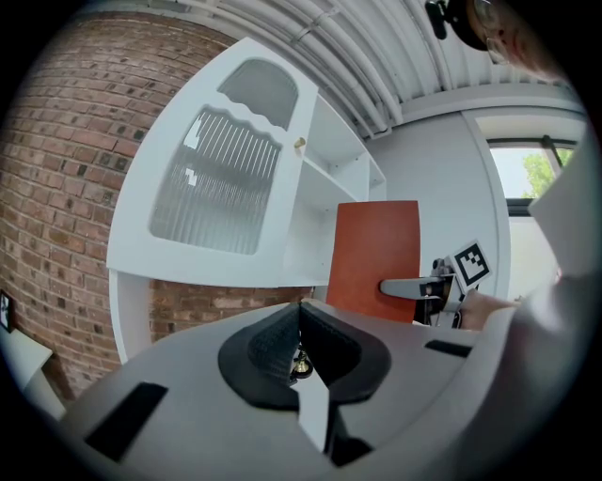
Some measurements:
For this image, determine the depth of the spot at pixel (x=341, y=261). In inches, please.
10.9 in
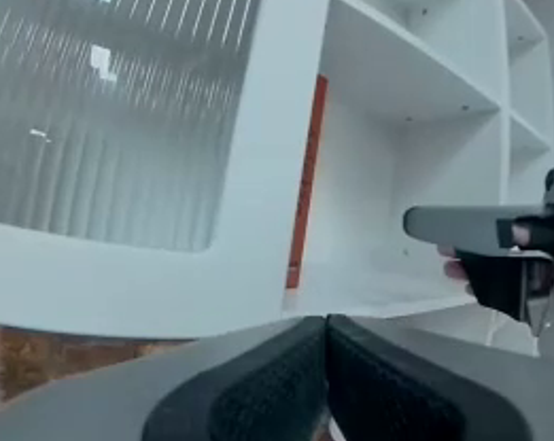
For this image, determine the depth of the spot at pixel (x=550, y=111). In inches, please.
22.9 in
